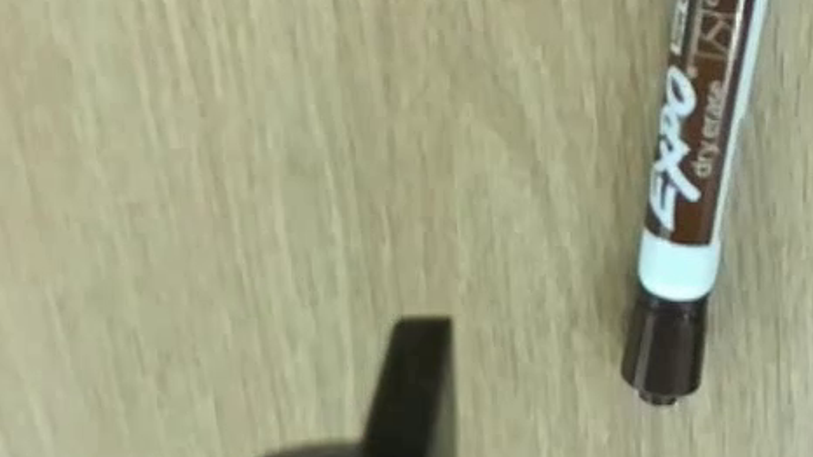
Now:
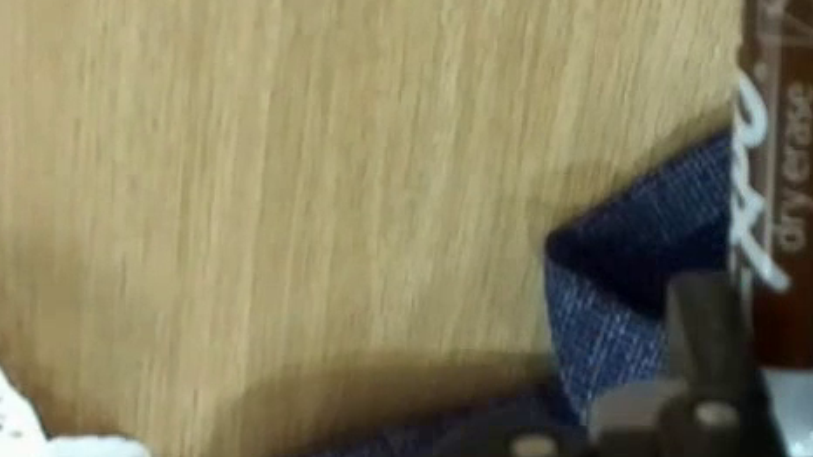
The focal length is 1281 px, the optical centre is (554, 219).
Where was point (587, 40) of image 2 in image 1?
[715, 448]
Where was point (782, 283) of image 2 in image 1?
moved
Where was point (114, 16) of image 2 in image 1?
out of view
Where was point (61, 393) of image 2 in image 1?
out of view
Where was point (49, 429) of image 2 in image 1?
out of view
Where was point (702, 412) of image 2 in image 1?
on the gripper
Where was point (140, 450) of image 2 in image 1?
out of view
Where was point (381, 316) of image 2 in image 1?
out of view
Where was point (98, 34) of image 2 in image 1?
out of view
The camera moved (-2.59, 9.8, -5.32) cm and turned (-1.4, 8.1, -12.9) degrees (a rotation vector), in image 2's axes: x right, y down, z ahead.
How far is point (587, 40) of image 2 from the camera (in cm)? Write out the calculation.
In image 1: (715, 448)
Lens distortion: small
Without the rotation = (715, 448) rotated by (1.4, -8.1, 12.9) degrees = (483, 425)
Parallax in y = 425 - 40 = 385 px
Pixels from centre = 425 - 219 = 206 px
Depth = (focal length · move down - pixels from centre · move ahead) / parallax = (1281 · 9.8 - 206 · (-5.32)) / 385 = (12553.8 - (-1095.92)) / 385 = 13649.72 / 385 = 35.5 cm
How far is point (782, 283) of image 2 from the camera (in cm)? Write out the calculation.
In image 1: it moved, so can't triangulate
Depth by eye ≈ 15.0 cm
